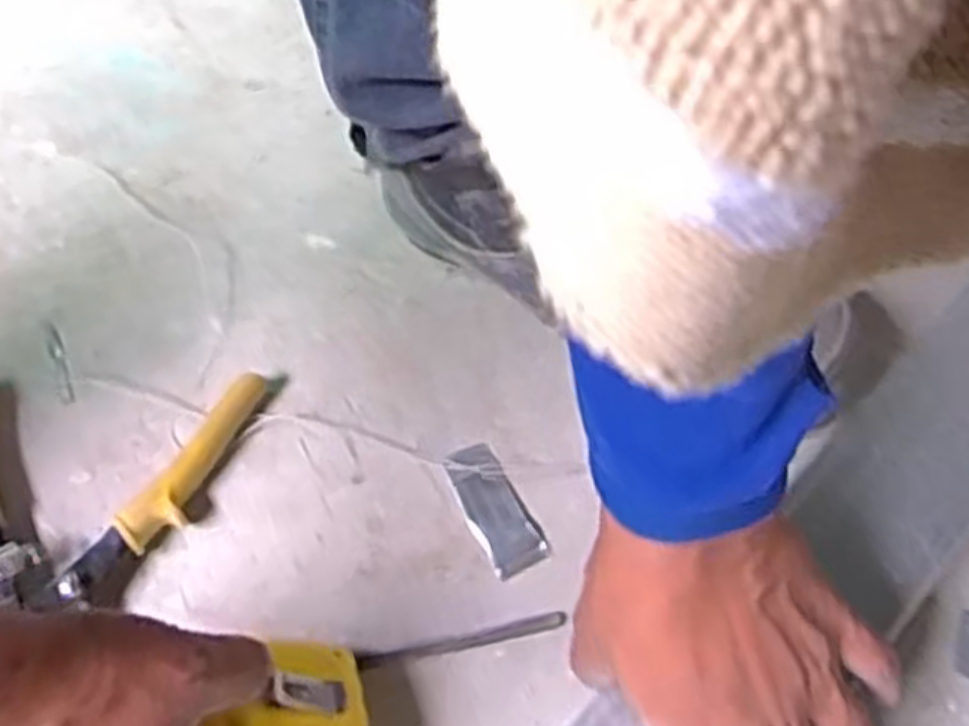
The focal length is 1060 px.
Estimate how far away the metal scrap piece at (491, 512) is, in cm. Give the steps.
Endpoints: (459, 450), (528, 569)
Physical span ≈ 6.8 cm
Span in pixels = √((528 - 459)² + (569 - 450)²) = 138 px
Depth = focal length × physical span / span in pixels = 1060 × 6.8 / 138 = 52.2 cm
